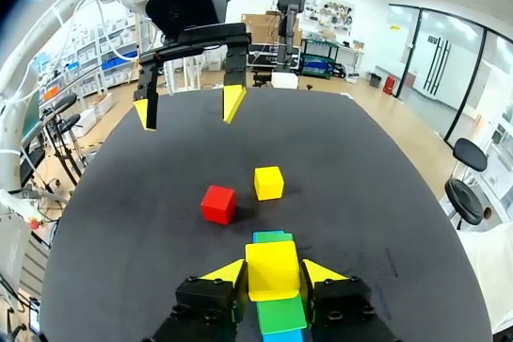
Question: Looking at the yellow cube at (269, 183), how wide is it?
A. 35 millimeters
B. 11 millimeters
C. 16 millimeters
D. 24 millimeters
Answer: A

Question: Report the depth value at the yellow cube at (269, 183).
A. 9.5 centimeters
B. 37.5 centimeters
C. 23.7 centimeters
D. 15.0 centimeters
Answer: C

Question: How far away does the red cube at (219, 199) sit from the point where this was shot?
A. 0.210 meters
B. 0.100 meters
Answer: A

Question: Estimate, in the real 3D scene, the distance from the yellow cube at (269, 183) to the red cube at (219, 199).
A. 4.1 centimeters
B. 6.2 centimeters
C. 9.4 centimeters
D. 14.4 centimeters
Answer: B

